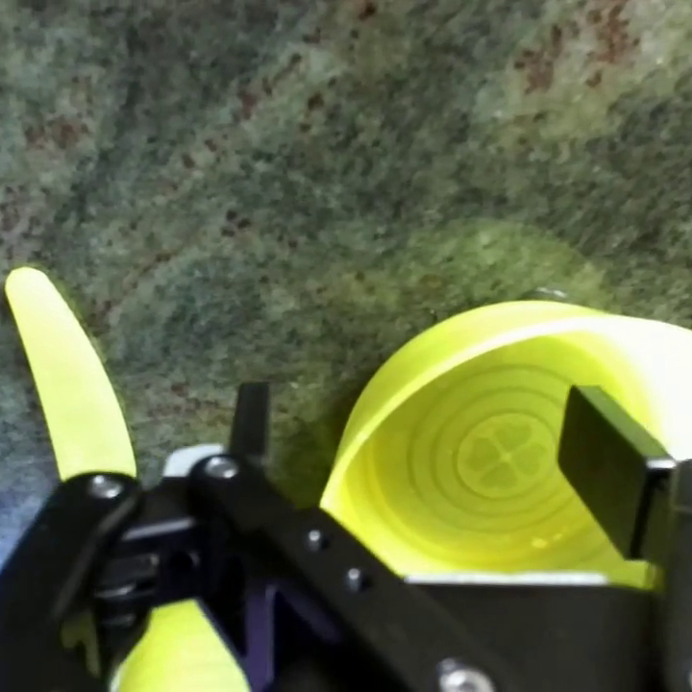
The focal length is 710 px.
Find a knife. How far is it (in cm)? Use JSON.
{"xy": [74, 393], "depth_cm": 20.0}
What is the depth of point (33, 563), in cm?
9.6
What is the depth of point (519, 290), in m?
0.194
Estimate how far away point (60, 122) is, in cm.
17.4
